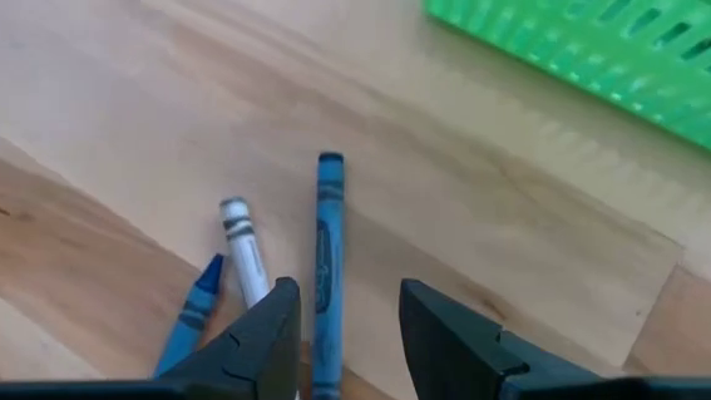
Treating the image as a 2D array with row 0 at the bottom, is the white crayon at pixel (238, 226) in a lower-numbered row than the blue wax crayon at pixel (200, 305)?
(A) no
(B) yes
-> (A) no
Which of the white crayon at pixel (238, 226) or the blue wax crayon at pixel (200, 305) has the larger y coordinate if y increases downward in the image?
(A) the white crayon
(B) the blue wax crayon
-> (B) the blue wax crayon
To retreat from the white crayon at pixel (238, 226), should a gripper at the image's centre head left or right in the picture?
(A) left
(B) right
-> (B) right
After turning this image 90 degrees to the right, is the white crayon at pixel (238, 226) in the top or bottom half?
(A) bottom
(B) top
-> (B) top
